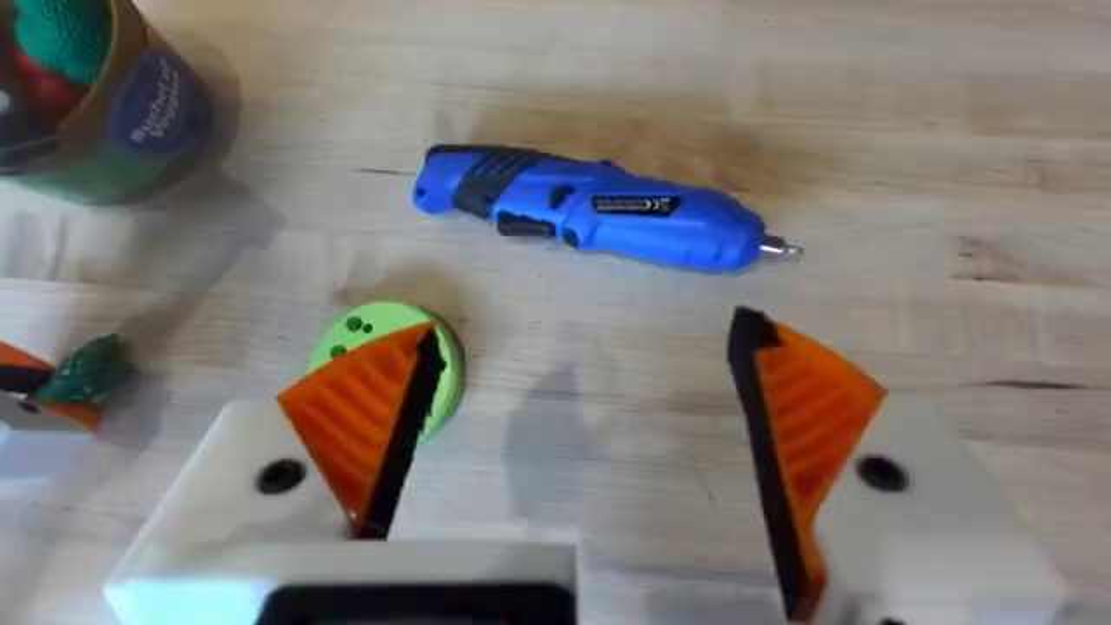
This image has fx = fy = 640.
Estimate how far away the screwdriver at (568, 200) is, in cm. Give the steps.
Real size ≈ 22.4 cm
Edge pixels: (420, 172), (785, 242)
Size in pixels = √((785 − 420)² + (242 − 172)²) = 372 px
Distance from the camera = focal length × real size ÷ size in pixels = 640 × 22.4 ÷ 372 = 38.5 cm
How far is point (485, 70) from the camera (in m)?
0.438
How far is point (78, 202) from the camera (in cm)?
40.7
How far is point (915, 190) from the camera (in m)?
0.392
